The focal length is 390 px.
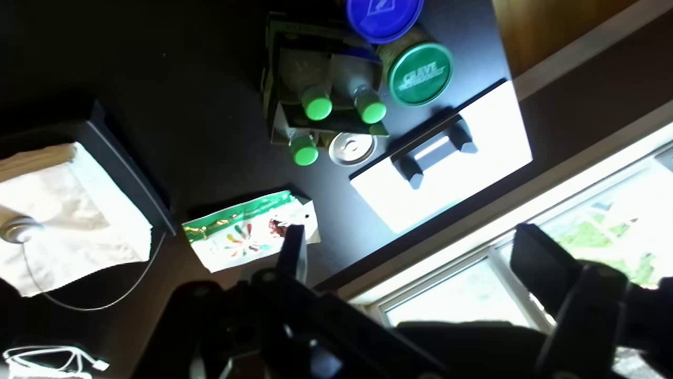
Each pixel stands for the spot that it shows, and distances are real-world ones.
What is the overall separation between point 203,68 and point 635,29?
1.538m

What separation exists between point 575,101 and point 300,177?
111.0 cm

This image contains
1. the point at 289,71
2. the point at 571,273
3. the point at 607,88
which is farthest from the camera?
the point at 607,88

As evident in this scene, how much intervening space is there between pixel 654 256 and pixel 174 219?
1265mm

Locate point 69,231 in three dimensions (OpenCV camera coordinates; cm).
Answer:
(-32.7, 4.7, 46.9)

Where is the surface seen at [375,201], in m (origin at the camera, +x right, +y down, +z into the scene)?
(0.066, 0.017, 0.710)

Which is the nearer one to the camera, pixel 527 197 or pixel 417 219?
pixel 417 219

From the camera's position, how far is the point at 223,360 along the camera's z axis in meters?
0.109

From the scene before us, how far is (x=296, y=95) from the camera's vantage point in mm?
395

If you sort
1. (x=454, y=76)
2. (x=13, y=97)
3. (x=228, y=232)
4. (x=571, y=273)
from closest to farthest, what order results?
(x=571, y=273)
(x=13, y=97)
(x=454, y=76)
(x=228, y=232)

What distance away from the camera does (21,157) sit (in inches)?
17.10

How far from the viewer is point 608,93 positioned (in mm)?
1255

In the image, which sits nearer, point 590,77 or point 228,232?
point 228,232

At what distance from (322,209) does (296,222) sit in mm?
58

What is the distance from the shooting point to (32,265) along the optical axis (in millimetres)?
470

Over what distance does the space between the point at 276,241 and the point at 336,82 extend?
1.211ft

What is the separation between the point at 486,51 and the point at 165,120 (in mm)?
465

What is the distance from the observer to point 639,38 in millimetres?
1322

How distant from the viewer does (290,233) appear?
0.467 ft

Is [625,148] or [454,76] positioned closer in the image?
[454,76]

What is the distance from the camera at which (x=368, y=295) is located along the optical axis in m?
1.156

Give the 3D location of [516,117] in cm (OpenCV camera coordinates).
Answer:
(30.5, -13.0, 66.6)

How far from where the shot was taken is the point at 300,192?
66.7 cm
